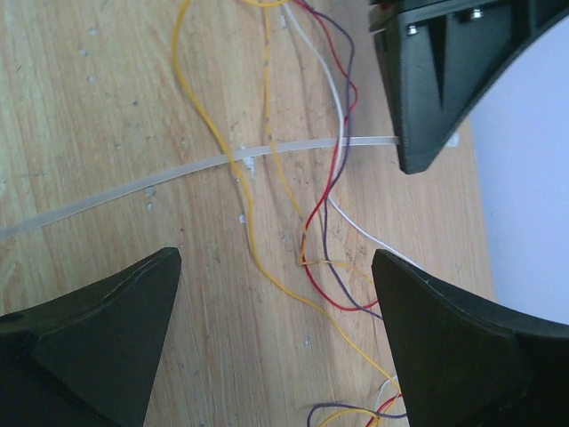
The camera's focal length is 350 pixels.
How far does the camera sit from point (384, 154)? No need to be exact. I'd estimate 32 centimeters.
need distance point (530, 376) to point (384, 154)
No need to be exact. My estimate is 29 centimeters.
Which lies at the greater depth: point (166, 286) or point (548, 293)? Looks like point (548, 293).
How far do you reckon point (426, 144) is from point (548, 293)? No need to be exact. ~49 centimeters
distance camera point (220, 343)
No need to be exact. The camera is 18 centimeters from point (220, 343).
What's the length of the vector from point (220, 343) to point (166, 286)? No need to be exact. Estimated: 6 centimeters.
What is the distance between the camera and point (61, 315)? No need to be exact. Roughly 8 centimeters.
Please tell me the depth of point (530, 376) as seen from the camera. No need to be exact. The depth is 5 centimeters.
